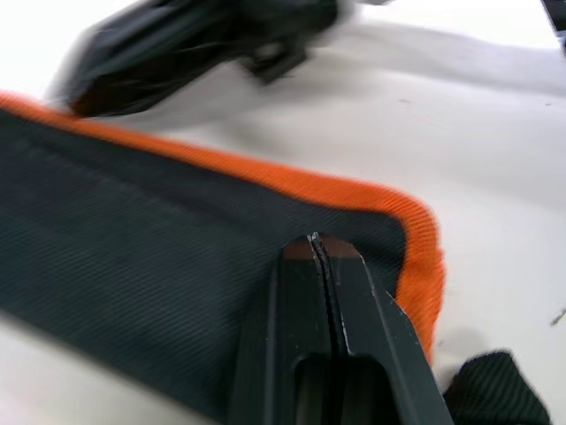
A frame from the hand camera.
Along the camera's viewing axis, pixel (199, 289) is 8.7 cm out.
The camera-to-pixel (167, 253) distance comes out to 9.3 cm.
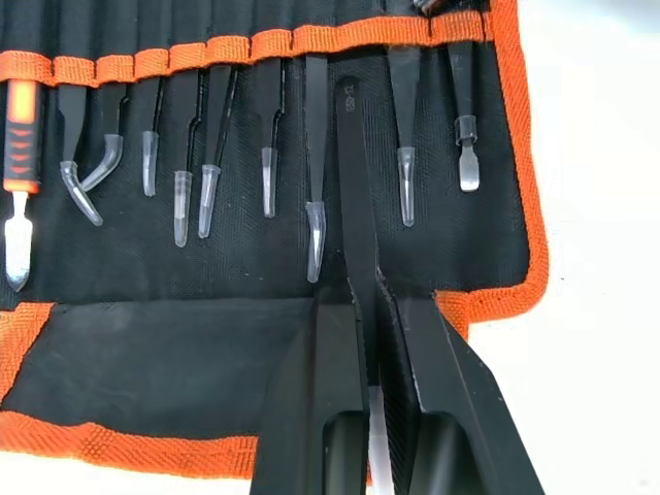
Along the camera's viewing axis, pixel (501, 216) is 12.4 cm out.
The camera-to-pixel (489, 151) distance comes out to 12.7 cm.
